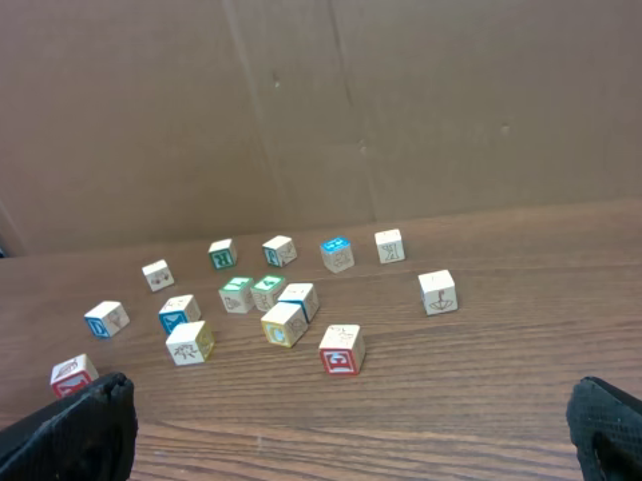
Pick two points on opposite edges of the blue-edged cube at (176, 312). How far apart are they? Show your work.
Physical span ≈ 4.2 cm
Edge pixels: (161, 320), (197, 303)
Span in the image = √((197 − 161)² + (320 − 303)²) = 40 px
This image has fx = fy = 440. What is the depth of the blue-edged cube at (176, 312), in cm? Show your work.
Depth = focal length × physical span / span in the image = 440 × 4.2 / 40 = 46.2 cm
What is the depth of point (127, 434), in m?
0.09
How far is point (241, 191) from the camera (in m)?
0.70
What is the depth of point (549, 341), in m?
0.36
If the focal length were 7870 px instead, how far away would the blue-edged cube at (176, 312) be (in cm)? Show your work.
Depth = focal length × physical span / span in the image = 7870 × 4.2 / 40 = 826.4 cm
